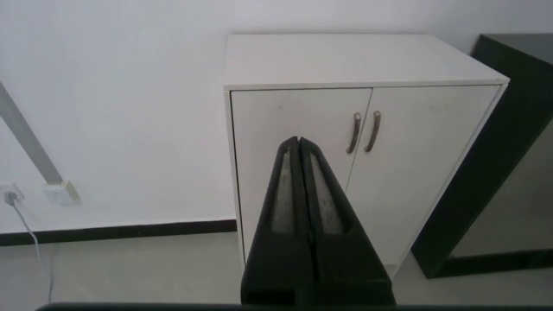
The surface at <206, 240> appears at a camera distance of 115.2 centimeters.
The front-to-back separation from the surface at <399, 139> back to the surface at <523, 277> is 51.7 centimeters.
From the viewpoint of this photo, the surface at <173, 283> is 102.7 centimeters away.
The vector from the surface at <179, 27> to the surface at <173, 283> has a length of 86.2 centimeters.
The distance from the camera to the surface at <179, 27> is 68.4 centimeters.
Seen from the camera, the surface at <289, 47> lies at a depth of 65.0 centimeters.
